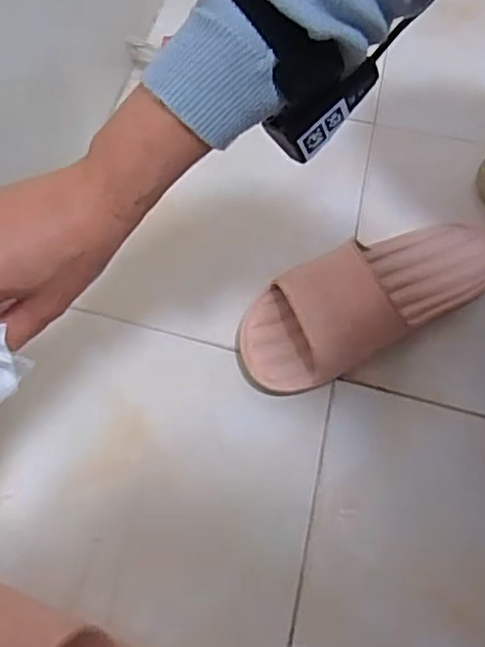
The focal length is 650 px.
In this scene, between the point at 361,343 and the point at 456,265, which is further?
the point at 456,265

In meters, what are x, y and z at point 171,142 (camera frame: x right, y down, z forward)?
(-0.036, -0.091, 0.309)

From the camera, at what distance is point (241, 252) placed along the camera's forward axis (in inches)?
27.58

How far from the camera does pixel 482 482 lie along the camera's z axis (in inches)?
23.41

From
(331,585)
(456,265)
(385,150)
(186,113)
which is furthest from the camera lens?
(385,150)

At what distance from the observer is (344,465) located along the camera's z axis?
591 mm

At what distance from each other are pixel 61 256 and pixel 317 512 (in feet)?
1.143

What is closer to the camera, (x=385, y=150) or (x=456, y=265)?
(x=456, y=265)

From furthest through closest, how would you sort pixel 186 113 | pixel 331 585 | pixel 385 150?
pixel 385 150 > pixel 331 585 > pixel 186 113

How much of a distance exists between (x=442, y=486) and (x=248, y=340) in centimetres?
19.6

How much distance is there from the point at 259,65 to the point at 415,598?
0.427m

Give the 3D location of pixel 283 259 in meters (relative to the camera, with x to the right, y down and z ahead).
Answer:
(0.044, -0.075, 0.705)

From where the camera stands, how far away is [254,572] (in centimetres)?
56.2

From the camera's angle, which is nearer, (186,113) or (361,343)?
(186,113)

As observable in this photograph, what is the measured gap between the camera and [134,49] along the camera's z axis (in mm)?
751

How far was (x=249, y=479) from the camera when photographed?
1.929ft

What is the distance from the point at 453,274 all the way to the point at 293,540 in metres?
0.277

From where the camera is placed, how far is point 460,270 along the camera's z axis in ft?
2.108

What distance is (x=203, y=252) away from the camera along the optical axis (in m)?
0.694

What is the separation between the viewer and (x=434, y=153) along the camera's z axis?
722 millimetres

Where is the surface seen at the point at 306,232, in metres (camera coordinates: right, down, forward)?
(0.069, -0.103, 0.701)

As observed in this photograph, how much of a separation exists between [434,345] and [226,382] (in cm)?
19.3

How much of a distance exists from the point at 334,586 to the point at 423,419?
0.150 metres
